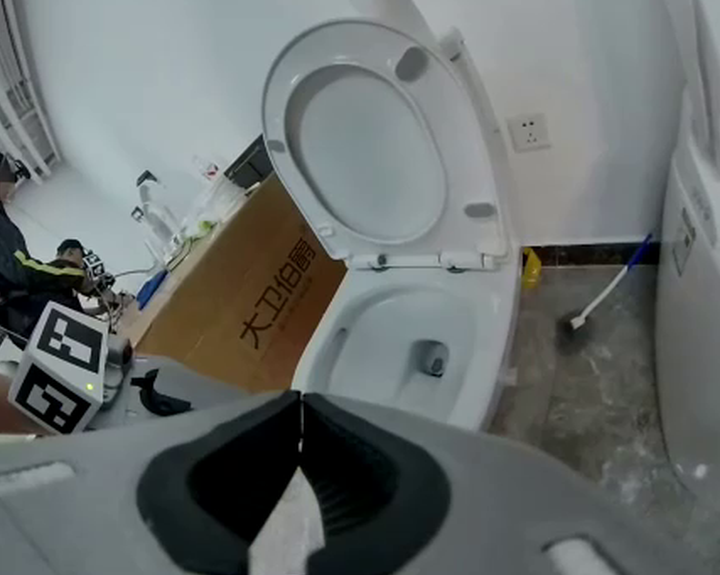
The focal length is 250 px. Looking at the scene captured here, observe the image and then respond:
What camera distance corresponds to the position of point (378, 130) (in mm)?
323

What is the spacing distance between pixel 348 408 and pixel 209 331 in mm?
566

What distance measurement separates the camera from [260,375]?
651 millimetres

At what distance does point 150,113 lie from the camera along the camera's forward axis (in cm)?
77.9

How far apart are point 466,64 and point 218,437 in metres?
0.41

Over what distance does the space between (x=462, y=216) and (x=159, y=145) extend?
4.914 ft

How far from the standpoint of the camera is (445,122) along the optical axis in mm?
268

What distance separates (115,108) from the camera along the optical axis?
785mm

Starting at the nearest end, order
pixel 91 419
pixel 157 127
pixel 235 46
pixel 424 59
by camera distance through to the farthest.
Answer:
1. pixel 91 419
2. pixel 424 59
3. pixel 235 46
4. pixel 157 127

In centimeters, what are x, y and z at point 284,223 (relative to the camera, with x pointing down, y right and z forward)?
(-18.4, -21.3, 68.8)

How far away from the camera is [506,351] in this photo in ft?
1.20

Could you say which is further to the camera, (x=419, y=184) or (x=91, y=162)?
(x=91, y=162)

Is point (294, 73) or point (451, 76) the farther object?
point (294, 73)

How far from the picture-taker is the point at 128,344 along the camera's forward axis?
170mm

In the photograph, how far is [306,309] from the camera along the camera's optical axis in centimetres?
76.1

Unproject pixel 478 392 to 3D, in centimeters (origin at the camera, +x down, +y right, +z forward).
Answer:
(13.7, 15.9, 32.7)

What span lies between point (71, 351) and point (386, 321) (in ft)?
1.85

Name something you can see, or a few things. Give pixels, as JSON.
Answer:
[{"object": "wall", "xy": [596, 189]}]
